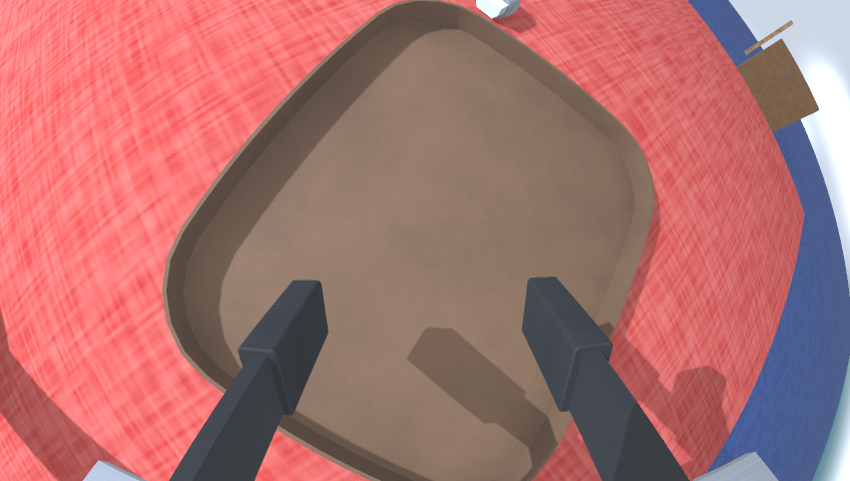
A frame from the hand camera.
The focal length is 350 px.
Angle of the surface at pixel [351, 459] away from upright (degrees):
0 deg
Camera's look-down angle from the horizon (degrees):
74 deg
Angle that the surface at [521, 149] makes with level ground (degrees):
0 deg
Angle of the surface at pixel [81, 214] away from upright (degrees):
90 deg
